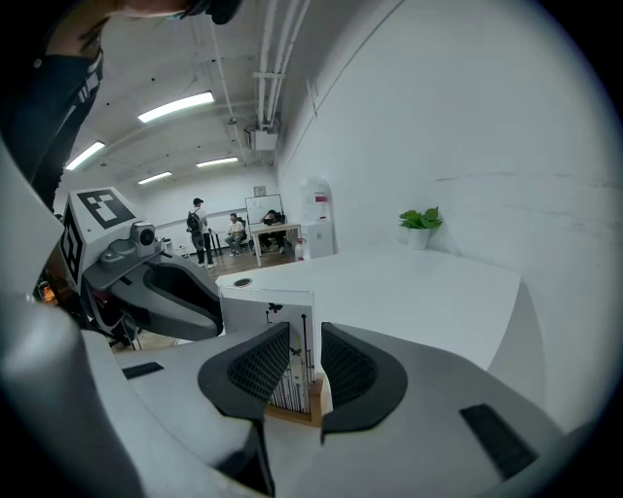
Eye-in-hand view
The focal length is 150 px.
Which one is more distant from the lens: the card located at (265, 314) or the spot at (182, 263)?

That would be the spot at (182, 263).

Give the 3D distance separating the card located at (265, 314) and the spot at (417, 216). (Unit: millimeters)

It's about 648 mm.

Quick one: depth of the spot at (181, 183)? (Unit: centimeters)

371.8 cm.

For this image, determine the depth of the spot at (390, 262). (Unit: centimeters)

Roughly 45.9 cm.

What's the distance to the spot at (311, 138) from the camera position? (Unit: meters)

It's about 1.385 m away.

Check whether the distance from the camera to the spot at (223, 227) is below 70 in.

no

